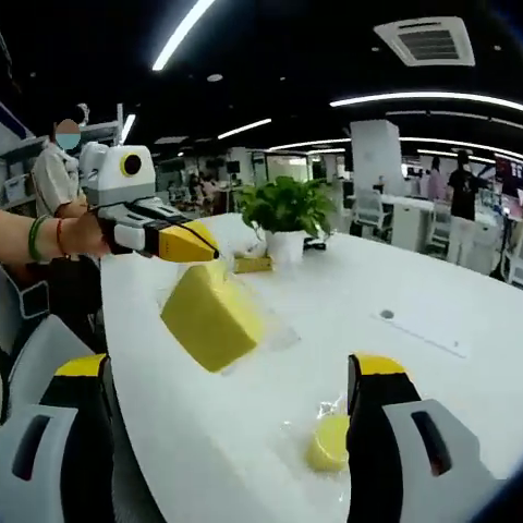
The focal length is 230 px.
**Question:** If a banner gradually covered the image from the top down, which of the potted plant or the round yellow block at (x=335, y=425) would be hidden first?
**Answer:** the potted plant

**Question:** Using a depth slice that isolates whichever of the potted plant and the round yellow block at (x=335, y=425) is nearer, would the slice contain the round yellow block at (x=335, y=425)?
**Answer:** yes

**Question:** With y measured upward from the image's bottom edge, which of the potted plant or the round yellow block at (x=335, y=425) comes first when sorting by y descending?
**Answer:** the potted plant

